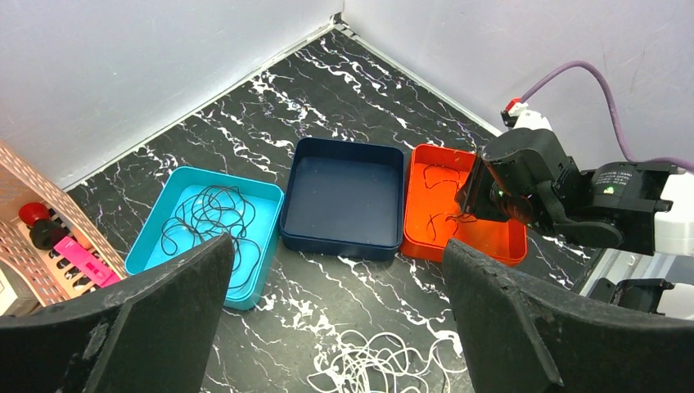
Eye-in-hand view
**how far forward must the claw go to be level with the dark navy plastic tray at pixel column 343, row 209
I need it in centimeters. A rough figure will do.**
29 cm

